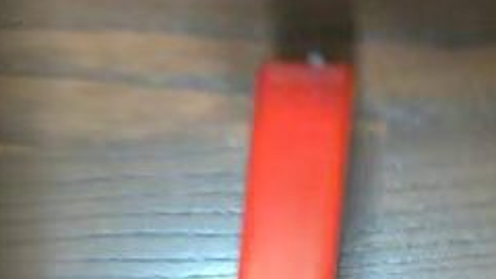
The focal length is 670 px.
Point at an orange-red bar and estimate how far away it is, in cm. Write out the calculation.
Location: (302, 98)
Edge pixels: (239, 266), (334, 276)
Size in pixels = √((334 − 239)² + (276 − 266)²) = 96 px
Physical size ≈ 2.1 cm
Depth = focal length × physical size ÷ size in pixels = 670 × 2.1 ÷ 96 = 14.7 cm
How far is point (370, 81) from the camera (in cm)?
17.6
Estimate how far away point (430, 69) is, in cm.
17.2
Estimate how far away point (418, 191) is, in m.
0.17
